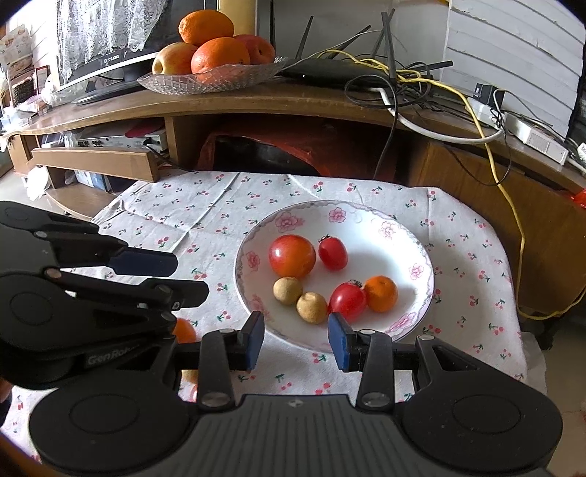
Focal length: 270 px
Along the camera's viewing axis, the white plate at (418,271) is 244 millimetres out.
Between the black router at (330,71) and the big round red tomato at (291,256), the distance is 336 millimetres.
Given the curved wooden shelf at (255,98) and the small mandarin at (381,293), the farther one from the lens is the curved wooden shelf.
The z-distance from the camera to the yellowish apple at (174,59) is 297 millimetres.
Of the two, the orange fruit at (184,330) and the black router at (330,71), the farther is the black router.
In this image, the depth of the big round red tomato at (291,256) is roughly 237 millimetres.
